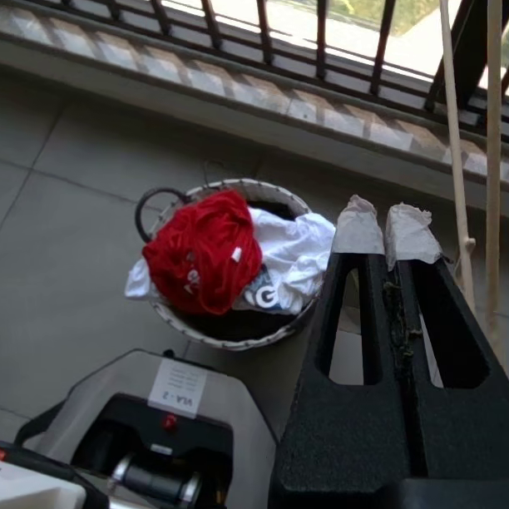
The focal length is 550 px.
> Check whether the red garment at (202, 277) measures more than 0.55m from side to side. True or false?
false
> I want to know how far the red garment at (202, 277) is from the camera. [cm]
~104.6cm
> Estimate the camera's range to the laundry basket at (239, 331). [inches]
~45.2in
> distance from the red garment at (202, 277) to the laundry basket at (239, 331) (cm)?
~16.7cm
